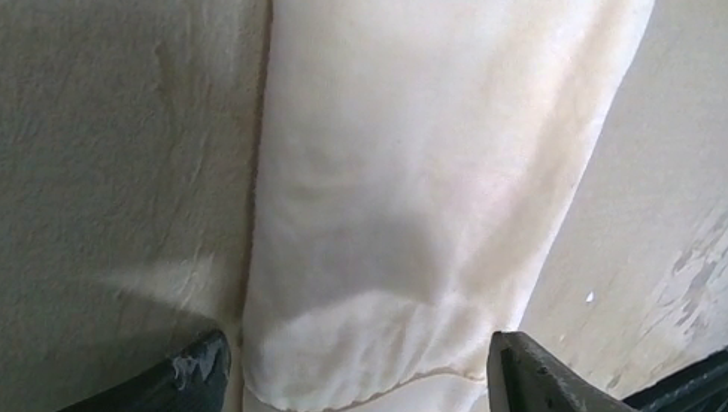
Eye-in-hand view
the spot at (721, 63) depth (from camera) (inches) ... 9.1
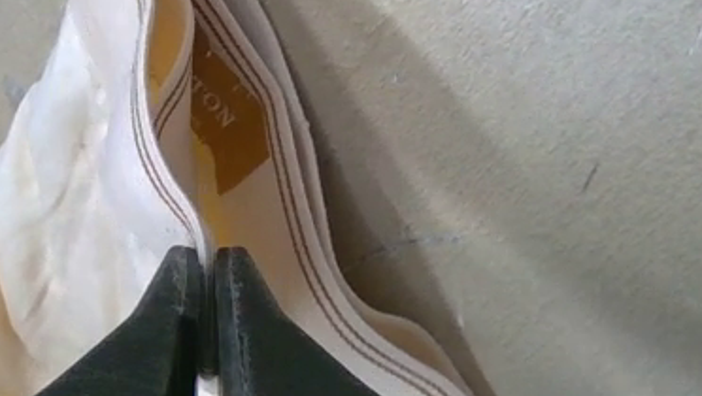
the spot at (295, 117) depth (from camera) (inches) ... 6.9
